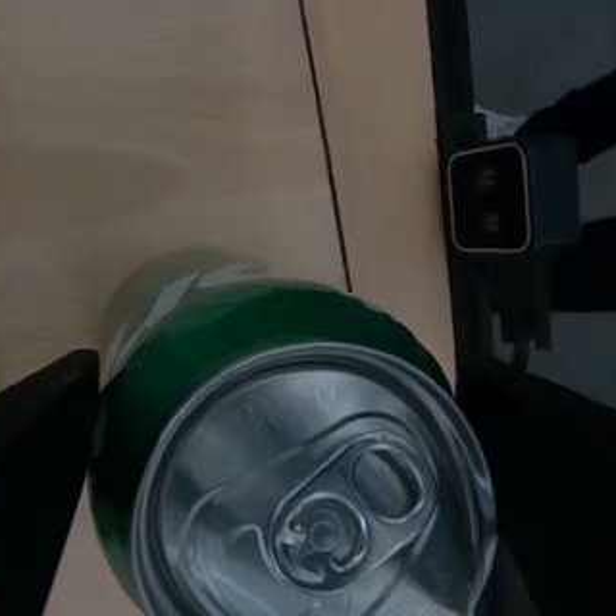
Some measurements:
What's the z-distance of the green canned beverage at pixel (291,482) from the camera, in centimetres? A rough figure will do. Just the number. 9
